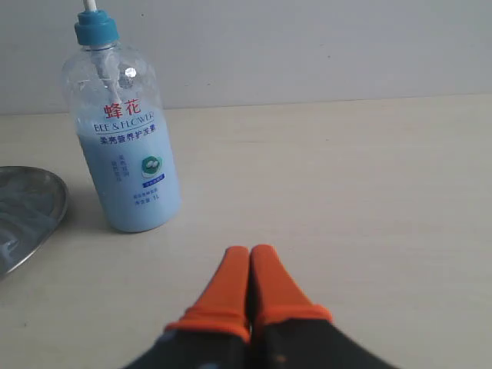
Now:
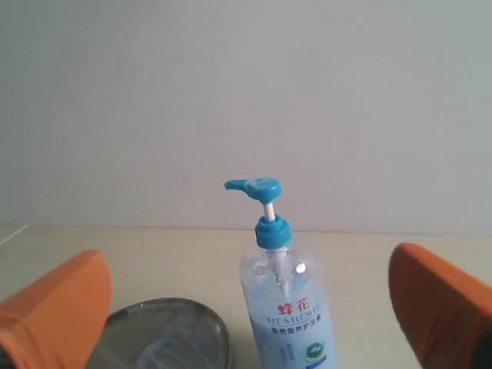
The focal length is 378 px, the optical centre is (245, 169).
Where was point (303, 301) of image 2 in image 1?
[132, 103]
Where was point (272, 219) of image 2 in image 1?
[93, 10]
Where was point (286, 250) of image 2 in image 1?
[112, 48]
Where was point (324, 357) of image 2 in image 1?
[162, 175]
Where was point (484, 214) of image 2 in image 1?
[323, 76]
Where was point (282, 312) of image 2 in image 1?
[109, 115]
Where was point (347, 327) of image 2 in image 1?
[194, 170]
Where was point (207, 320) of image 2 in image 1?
[43, 182]
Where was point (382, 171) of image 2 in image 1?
[234, 33]
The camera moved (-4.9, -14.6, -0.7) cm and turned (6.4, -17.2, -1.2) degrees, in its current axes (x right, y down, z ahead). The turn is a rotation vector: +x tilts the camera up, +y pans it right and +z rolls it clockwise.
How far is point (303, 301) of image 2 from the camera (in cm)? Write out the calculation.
Match in image 1: (132, 103)
Lens distortion: small
Without the rotation = (132, 103) rotated by (-6.4, 17.2, 1.2) degrees = (250, 147)
Parallax in y = 147 − 301 = -154 px
Pixels from centre = 147 − 169 = -22 px
Depth = (focal length × move down − pixels from centre × move ahead) ÷ parallax = (378 × (-14.6) − (-22) × (-0.7)) ÷ (-154) = (-5518.8 − 15.4) ÷ (-154) = -5534.2 ÷ (-154) = 35.9 cm
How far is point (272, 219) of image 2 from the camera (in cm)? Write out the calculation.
Match in image 1: (93, 10)
Lens distortion: small
Without the rotation = (93, 10) rotated by (-6.4, 17.2, 1.2) degrees = (220, 65)
Parallax in y = 65 − 219 = -154 px
Pixels from centre = 65 − 169 = -104 px
Depth = (focal length × move down − pixels from centre × move ahead) ÷ parallax = (378 × (-14.6) − (-104) × (-0.7)) ÷ (-154) = (-5518.8 − 72.8) ÷ (-154) = -5591.6 ÷ (-154) = 36.3 cm
